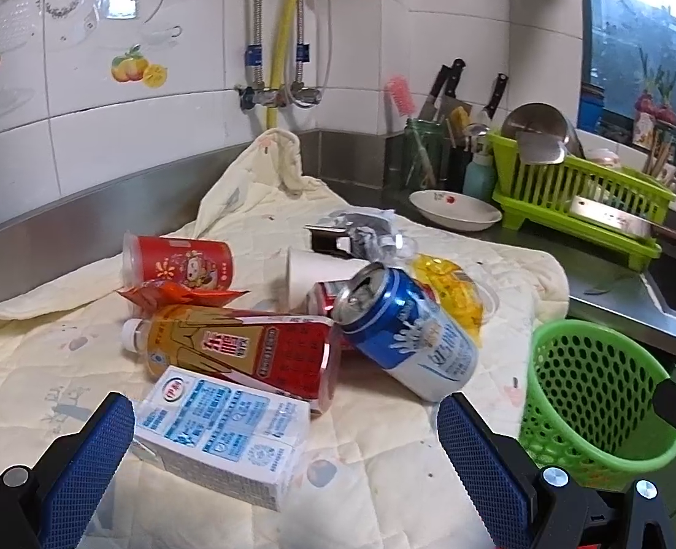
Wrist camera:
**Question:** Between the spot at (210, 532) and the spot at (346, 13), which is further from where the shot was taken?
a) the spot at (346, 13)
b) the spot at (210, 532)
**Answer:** a

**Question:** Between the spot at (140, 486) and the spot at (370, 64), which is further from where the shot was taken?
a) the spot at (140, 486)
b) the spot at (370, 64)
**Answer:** b

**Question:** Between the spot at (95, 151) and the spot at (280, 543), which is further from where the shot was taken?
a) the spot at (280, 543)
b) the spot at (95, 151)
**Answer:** b

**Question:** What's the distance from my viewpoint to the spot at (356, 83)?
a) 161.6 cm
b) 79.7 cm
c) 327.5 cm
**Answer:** b

